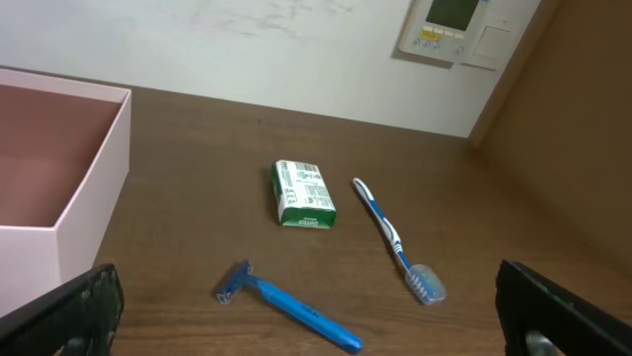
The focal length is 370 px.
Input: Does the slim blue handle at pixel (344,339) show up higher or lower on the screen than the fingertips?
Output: lower
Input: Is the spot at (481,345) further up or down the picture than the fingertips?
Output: down
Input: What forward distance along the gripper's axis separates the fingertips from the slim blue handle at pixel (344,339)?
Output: 4.7 inches
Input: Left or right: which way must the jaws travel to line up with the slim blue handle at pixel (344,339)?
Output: right
